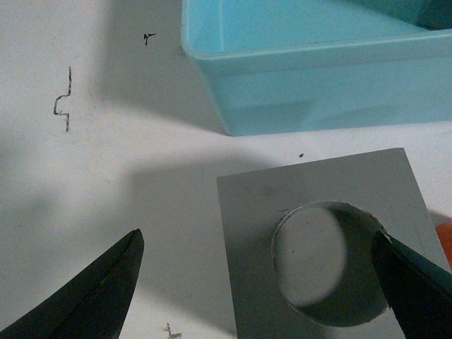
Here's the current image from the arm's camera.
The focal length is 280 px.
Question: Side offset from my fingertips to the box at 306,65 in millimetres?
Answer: right 30

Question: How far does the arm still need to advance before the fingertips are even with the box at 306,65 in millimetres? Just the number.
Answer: 65

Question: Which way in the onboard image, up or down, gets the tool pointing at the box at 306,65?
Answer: up

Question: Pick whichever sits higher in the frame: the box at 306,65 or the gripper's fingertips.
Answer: the box at 306,65

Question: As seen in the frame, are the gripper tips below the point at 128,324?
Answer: no

